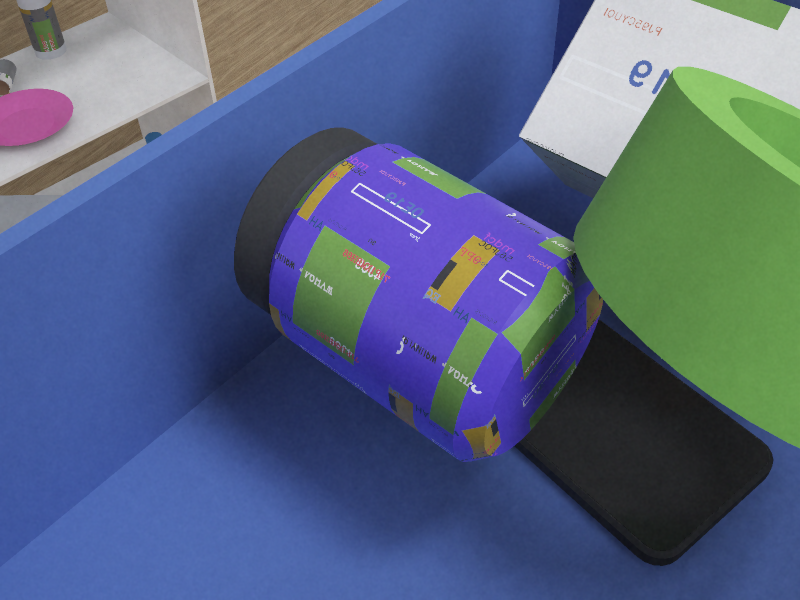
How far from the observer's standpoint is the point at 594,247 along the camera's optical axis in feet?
0.762

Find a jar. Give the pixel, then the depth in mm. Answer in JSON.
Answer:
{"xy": [417, 289], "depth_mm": 246}

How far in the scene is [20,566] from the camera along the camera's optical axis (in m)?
0.327

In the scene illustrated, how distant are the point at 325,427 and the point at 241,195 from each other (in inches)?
3.78

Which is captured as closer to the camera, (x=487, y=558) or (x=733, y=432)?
(x=487, y=558)

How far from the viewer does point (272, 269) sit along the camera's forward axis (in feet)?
0.885

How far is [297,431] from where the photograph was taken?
36.3 centimetres

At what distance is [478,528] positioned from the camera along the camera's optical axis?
0.333 metres

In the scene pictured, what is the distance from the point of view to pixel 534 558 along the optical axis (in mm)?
324

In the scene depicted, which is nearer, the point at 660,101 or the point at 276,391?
the point at 660,101

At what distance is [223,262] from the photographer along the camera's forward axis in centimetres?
34.4

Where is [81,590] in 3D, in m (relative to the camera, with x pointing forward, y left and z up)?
(0.320, 0.109, -0.099)

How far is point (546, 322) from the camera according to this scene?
9.52 inches

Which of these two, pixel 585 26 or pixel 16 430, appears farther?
pixel 585 26

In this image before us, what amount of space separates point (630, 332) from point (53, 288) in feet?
0.756

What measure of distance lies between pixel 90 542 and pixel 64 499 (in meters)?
0.018

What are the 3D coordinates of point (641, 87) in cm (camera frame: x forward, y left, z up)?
(32.2, -8.3, 7.3)

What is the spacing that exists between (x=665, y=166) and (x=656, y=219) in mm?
12
